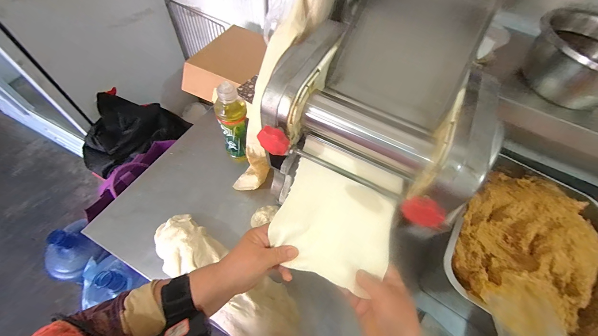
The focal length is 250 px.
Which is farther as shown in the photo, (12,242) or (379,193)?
(12,242)

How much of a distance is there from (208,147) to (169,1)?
78.2 centimetres

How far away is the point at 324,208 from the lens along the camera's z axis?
382 mm

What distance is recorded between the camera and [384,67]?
1.337ft

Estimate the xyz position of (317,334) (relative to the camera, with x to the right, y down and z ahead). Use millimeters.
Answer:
(39, 342, 518)

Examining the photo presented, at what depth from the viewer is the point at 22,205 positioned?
1352 mm

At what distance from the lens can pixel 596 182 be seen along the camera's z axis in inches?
30.65

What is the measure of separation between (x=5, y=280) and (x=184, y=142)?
4.160ft

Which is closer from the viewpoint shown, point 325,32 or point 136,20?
point 325,32

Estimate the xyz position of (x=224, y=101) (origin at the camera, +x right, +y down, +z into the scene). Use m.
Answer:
(-0.157, -0.141, 0.531)

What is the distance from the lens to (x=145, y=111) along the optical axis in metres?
1.016

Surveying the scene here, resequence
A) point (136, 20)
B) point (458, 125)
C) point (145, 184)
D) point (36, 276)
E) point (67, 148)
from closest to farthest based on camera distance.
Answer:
1. point (458, 125)
2. point (145, 184)
3. point (136, 20)
4. point (36, 276)
5. point (67, 148)

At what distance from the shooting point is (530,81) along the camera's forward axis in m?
0.463

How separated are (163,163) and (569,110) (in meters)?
0.885

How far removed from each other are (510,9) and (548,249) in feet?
1.698

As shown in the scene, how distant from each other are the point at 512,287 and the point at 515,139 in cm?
63.3

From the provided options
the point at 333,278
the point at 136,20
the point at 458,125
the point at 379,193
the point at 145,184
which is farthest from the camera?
the point at 136,20

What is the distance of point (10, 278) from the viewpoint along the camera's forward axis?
3.818 ft

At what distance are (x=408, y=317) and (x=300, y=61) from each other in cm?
35.2

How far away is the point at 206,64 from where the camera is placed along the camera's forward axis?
2.688ft

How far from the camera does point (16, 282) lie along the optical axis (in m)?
1.155

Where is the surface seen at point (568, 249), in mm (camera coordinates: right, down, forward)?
(453, 137, 425)

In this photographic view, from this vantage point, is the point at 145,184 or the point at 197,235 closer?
the point at 197,235
